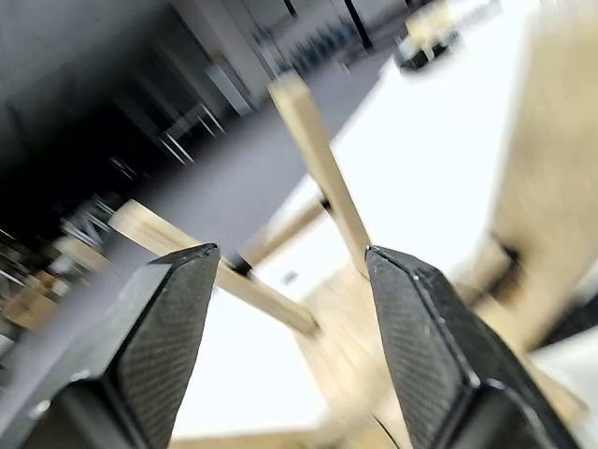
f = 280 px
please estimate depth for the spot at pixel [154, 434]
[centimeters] 6.2 cm
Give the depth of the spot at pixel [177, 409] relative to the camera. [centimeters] 7.2 cm
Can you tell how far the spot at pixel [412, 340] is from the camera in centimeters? 6.7 cm
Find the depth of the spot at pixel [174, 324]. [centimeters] 7.0 cm
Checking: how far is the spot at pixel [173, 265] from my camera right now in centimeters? 7.3 cm
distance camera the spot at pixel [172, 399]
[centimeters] 6.9 cm
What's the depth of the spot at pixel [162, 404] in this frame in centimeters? 6.5 cm
